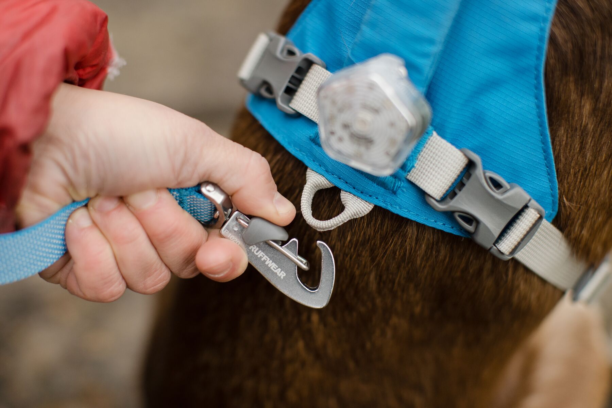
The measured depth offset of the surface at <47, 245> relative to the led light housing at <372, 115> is 3.6 centimeters.
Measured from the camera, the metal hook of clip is 23.9 centimeters away.
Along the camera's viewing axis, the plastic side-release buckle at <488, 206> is 22.1 centimeters out.
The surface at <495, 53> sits 21.5 centimeters from the camera.
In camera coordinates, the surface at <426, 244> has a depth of 23.8 centimeters.
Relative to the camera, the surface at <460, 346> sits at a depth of 28.6 centimeters.
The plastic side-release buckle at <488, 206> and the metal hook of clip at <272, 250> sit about 7.9 centimeters from each other.
